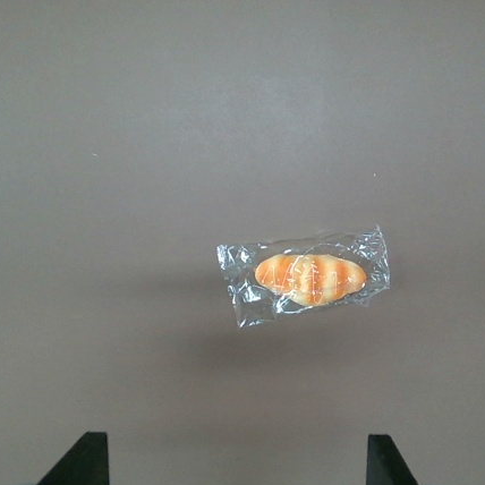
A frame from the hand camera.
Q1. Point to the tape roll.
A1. I don't see the tape roll anywhere in the frame.

Q2. What is the depth value of the roll seen at (311,278)?
A2. around 51.9 centimeters

